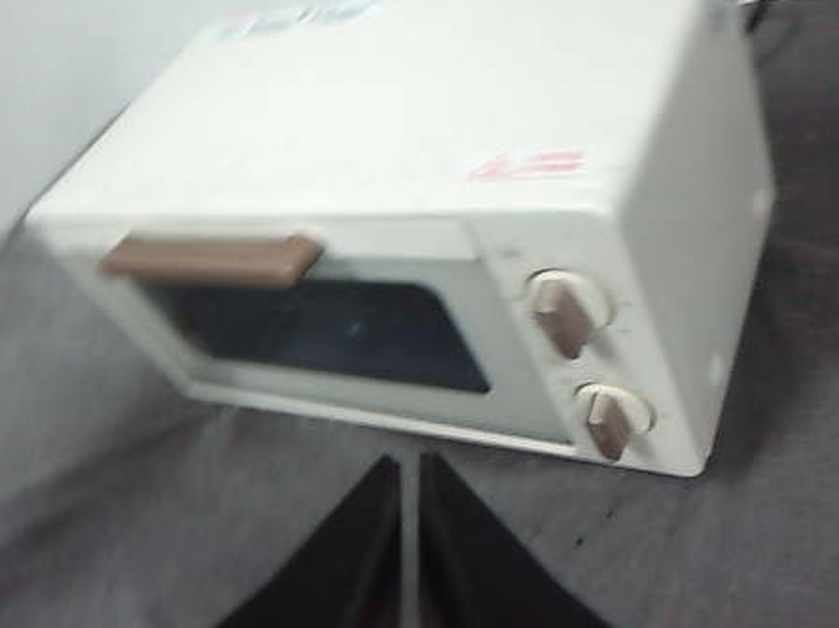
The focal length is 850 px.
Is it a move to the right to line the TCP up with the handle? Return a boolean.
Answer:
False
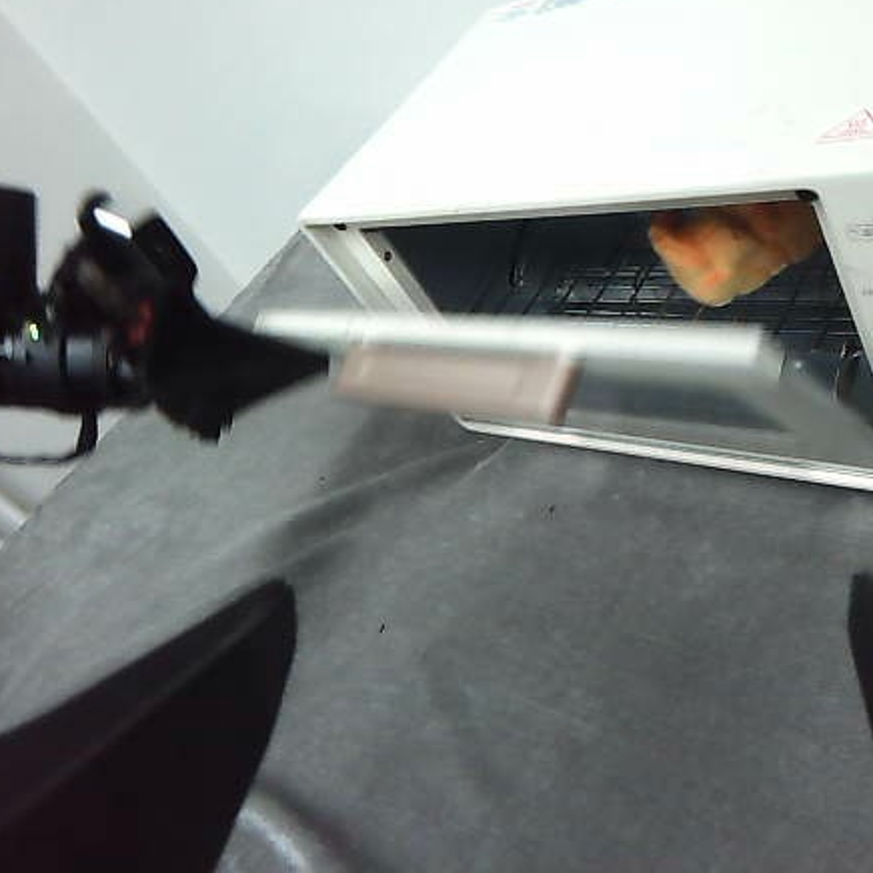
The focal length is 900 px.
Is it a move to the right to line the TCP up with the golden-orange bread? Return a boolean.
Answer:
True
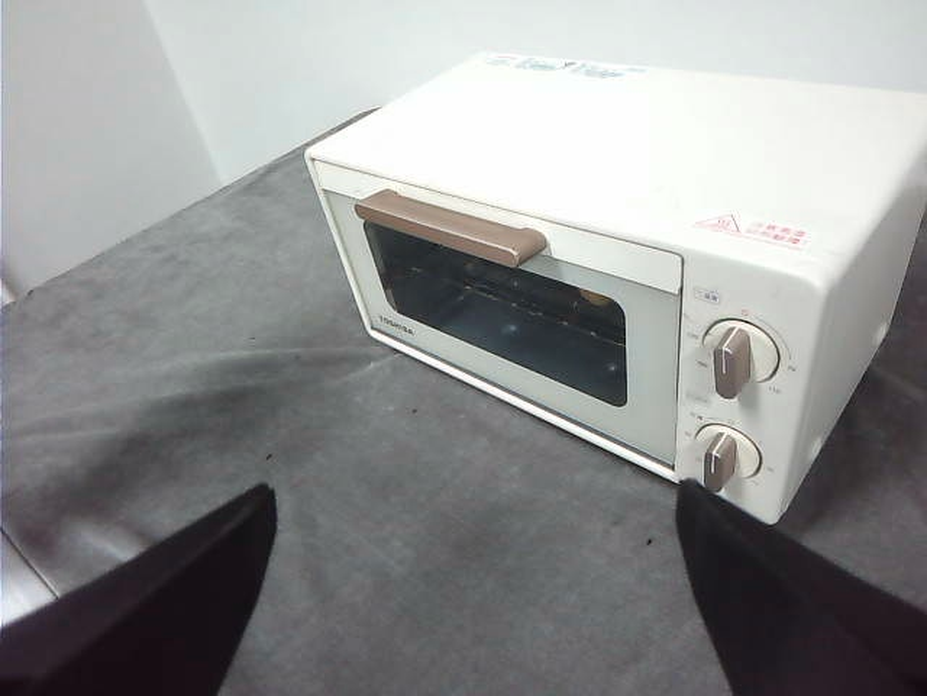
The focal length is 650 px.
Is it a move to the right to line the TCP up with the handle seen at (497, 242)? Return a boolean.
Answer:
True
